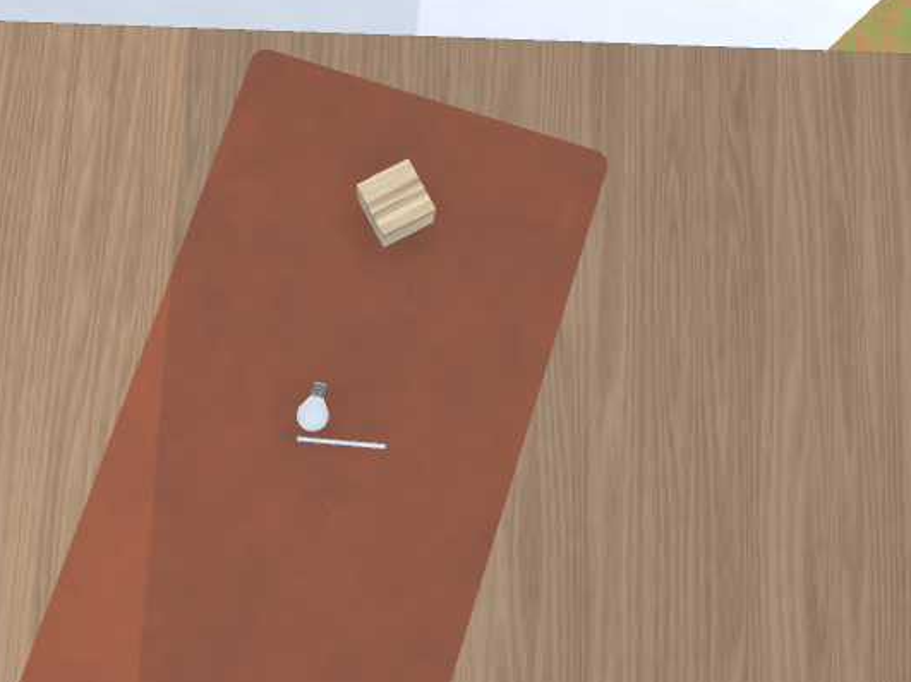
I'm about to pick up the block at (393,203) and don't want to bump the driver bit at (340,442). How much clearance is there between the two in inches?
7in
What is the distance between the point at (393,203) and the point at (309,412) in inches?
7in
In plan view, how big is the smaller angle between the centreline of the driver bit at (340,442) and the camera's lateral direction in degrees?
4 deg
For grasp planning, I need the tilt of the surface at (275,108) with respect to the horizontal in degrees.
0 deg
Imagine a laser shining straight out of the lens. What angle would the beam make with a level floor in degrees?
82 deg
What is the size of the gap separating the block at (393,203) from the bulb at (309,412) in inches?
5in
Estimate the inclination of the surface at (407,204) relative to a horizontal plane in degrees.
0 deg
